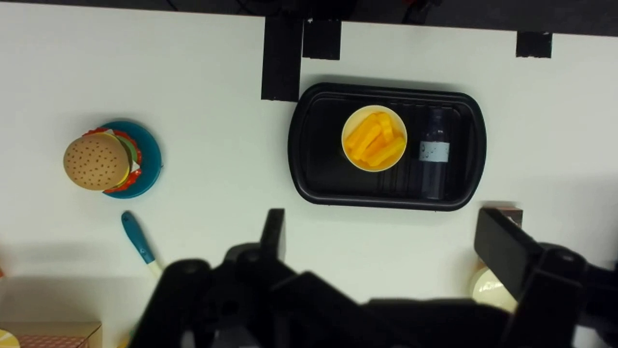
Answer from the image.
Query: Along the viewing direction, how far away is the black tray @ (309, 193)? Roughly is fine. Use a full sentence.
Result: The distance between the lens and the black tray @ (309, 193) is 0.46 m.
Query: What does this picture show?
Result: It shows a gripper's view of a white table with a burger on a blue-green dish and a black tray holding a container of yellow pieces and a dark bottle.
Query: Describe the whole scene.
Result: A white table is seen from above, with a black tray holding a small round container of yellow pieces and a dark bottle with a white label. To the left, a burger sits on a blue-green dish, with a blue-handled utensil below it. Black gripper parts cover much of the bottom of the view, and a few other objects are partly visible near the edges.
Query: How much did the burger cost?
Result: Can't tell from the photo.
